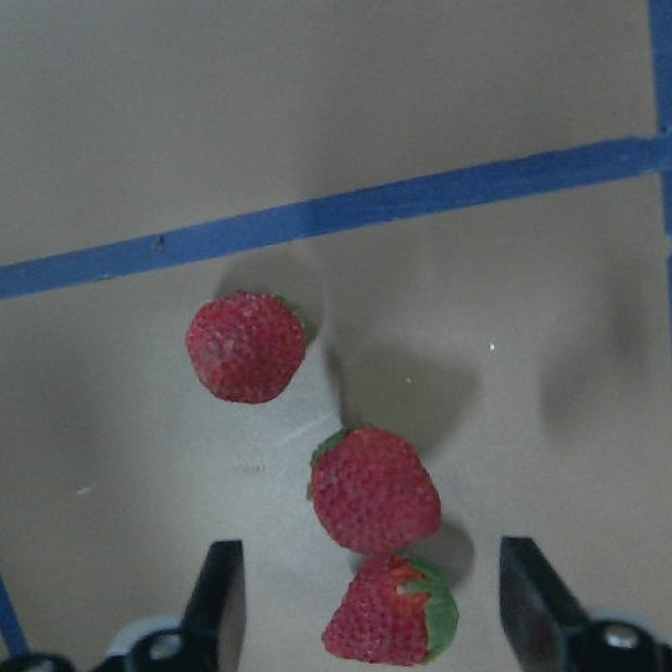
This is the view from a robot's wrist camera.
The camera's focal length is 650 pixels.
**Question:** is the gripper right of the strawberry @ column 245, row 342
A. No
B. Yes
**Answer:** B

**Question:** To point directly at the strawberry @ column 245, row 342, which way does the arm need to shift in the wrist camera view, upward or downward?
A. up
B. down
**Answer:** A

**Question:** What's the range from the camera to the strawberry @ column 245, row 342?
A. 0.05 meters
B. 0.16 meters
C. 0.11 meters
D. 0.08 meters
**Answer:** B

